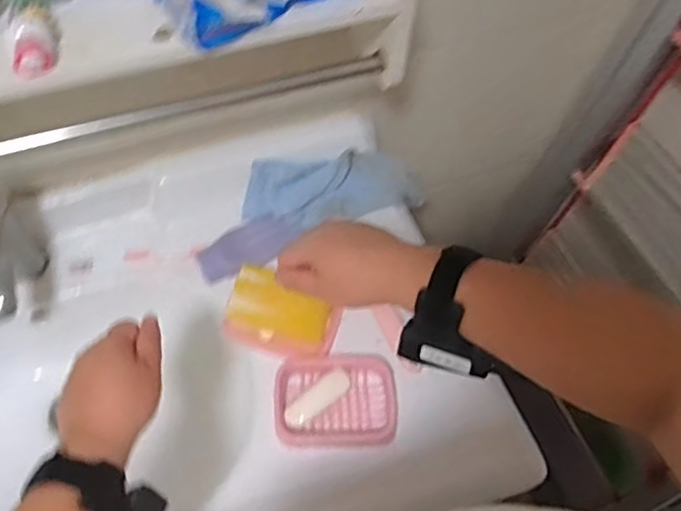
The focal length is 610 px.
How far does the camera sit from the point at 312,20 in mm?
530

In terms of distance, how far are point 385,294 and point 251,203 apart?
1.145 ft

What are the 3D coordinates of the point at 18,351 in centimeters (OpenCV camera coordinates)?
(-42.0, 12.5, 76.1)

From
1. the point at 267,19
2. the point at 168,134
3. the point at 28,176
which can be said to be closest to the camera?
the point at 267,19

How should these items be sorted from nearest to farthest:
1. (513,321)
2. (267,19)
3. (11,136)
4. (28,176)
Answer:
(513,321)
(267,19)
(11,136)
(28,176)

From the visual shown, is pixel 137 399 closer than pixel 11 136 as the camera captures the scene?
Yes

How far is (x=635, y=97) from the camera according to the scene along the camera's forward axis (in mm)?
767

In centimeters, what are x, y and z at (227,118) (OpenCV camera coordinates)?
(-14.6, -17.6, 75.9)

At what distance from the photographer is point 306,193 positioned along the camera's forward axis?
77.5cm

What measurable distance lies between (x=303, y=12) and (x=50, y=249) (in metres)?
0.441

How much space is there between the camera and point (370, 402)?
2.196 ft

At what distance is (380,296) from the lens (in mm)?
476

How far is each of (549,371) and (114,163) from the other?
1.803ft

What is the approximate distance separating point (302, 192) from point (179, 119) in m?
0.181

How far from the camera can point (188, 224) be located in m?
0.809

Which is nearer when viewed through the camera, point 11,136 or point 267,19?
point 267,19

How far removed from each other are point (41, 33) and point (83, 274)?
1.172ft

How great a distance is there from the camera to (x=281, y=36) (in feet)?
1.719

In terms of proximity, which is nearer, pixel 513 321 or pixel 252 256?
pixel 513 321

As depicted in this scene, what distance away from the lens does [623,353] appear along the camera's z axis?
0.391 metres

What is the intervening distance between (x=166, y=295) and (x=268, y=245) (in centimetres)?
14.6

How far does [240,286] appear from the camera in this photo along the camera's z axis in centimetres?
69.9

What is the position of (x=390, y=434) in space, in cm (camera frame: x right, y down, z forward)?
(4.7, 17.9, 64.9)
